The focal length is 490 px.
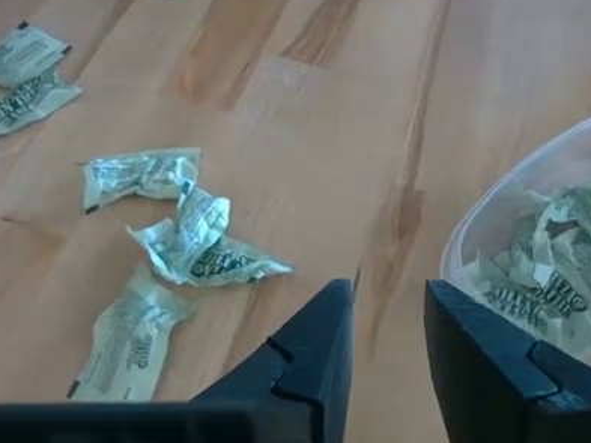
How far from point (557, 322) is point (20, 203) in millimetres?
250

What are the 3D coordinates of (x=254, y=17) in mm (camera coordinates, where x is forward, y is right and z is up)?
(304, -24, 125)

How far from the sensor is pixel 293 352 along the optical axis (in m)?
0.07

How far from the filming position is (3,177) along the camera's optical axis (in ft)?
0.82

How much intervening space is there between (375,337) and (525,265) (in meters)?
0.07

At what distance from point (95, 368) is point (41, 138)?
124 millimetres

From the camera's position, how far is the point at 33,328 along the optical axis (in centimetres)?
21.6

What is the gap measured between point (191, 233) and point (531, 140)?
18.9 centimetres

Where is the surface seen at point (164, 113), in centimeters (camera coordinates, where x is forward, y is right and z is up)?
(26.8, -6.8, 5.7)

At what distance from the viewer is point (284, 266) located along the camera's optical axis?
8.58 inches

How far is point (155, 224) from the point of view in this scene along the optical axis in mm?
238

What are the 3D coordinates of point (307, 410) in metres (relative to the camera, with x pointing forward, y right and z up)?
(0.054, 0.001, -0.021)

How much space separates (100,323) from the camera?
0.682 feet

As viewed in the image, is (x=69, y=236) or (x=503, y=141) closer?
(x=69, y=236)

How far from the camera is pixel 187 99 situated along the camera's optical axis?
0.27 m

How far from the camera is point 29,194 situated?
24.5 centimetres

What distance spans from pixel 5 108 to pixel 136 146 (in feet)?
0.21

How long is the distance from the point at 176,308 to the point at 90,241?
0.06 metres

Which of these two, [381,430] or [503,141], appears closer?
[381,430]

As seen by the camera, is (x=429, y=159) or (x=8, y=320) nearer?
(x=8, y=320)

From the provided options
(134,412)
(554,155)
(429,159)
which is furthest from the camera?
(429,159)

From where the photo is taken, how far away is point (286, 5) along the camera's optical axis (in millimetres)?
309

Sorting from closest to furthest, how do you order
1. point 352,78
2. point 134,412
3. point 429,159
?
point 134,412, point 429,159, point 352,78
